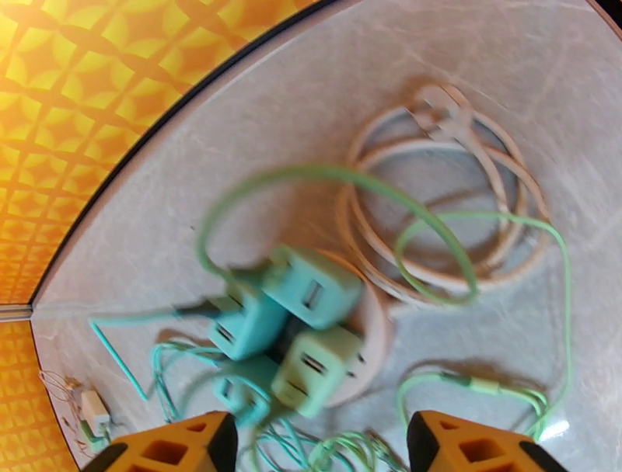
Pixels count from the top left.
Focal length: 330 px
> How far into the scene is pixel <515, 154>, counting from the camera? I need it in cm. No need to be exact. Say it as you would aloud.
Seventeen centimetres.
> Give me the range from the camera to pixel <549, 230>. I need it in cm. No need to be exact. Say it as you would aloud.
Sixteen centimetres.
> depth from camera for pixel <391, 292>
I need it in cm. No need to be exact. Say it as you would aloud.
Nineteen centimetres.
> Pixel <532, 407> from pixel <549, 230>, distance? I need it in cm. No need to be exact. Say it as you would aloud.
Twelve centimetres.
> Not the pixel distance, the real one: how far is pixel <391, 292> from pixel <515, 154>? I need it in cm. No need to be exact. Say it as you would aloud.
Twelve centimetres.
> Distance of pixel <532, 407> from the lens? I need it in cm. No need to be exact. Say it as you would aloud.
Sixteen centimetres.
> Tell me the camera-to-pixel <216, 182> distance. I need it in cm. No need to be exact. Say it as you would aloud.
Twenty-six centimetres.
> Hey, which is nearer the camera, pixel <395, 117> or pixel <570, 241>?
Pixel <570, 241>.
